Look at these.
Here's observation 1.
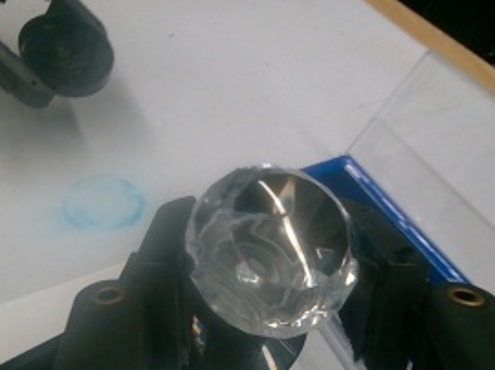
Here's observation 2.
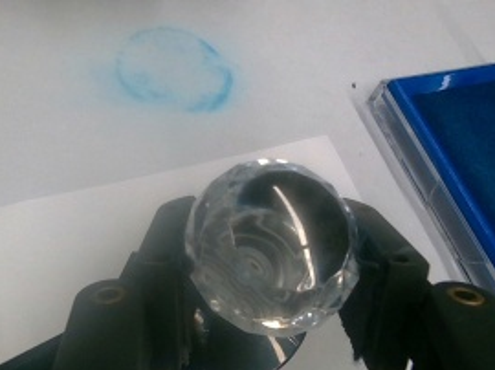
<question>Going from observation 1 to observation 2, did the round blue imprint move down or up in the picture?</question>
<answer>up</answer>
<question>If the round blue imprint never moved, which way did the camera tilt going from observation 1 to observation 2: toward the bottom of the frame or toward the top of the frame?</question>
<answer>toward the bottom of the frame</answer>
